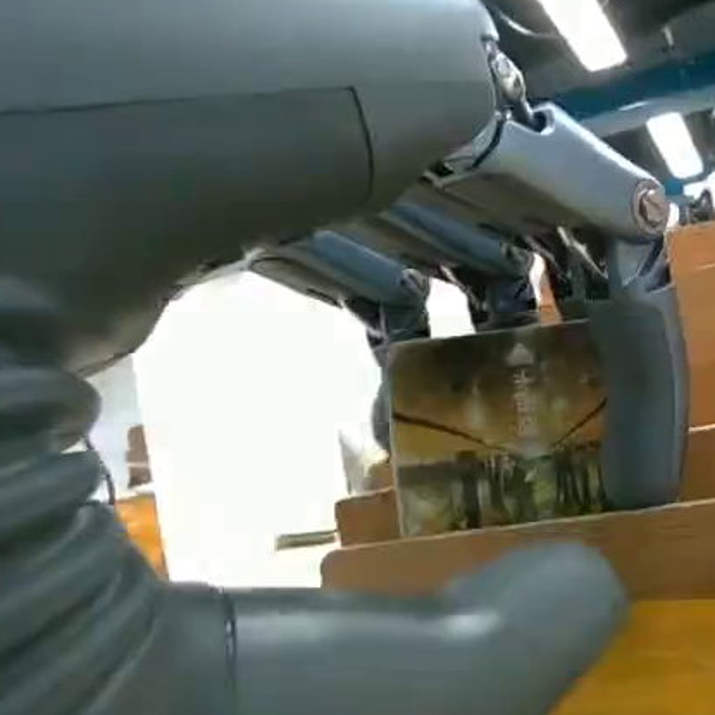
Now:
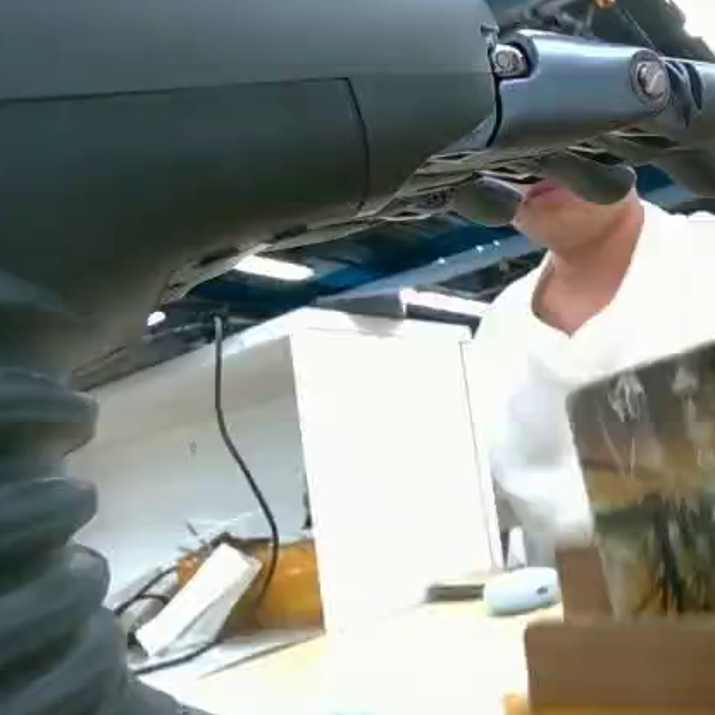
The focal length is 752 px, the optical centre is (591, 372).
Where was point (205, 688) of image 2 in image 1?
hidden
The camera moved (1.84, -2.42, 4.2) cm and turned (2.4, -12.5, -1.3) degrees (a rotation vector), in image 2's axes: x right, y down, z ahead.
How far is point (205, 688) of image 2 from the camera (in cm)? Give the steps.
Match in image 1: hidden, so can't triangulate
Depth ≈ 43.5 cm
